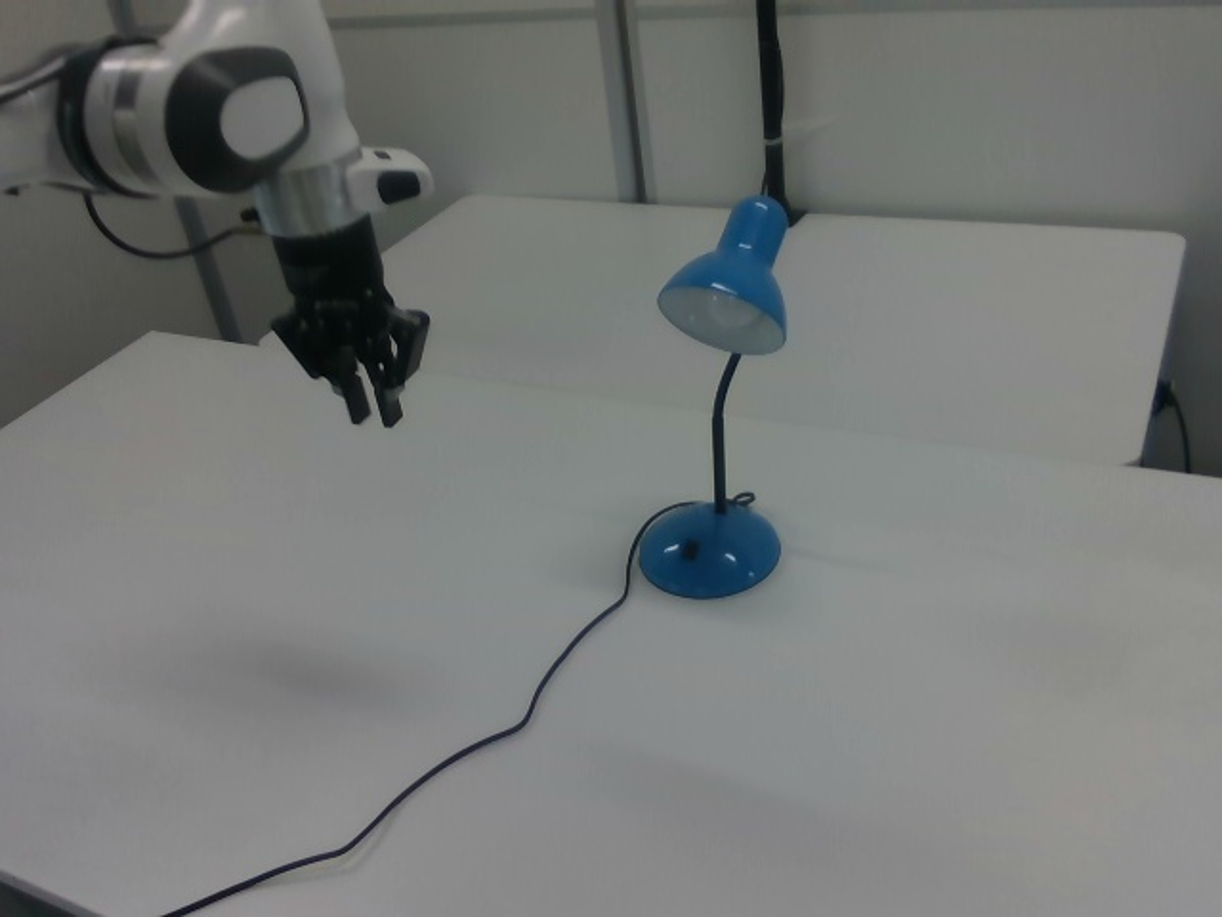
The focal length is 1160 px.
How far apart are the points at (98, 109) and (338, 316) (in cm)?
23.6
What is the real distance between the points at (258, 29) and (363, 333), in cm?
24.0
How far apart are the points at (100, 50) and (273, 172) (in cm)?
13.0
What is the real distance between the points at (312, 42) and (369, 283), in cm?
17.8
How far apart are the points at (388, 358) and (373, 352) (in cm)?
1.7
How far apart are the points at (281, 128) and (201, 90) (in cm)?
5.9
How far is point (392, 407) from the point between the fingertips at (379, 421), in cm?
3.0
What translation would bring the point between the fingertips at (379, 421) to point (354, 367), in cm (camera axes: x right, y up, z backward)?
-1.8, 4.4, 1.4
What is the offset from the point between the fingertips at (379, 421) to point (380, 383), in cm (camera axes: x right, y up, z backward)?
1.0, 2.9, 4.2
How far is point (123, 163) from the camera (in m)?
0.740
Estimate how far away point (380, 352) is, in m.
0.926
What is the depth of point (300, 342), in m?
0.939
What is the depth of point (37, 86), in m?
0.744
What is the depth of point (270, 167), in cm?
76.2
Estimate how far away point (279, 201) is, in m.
0.825
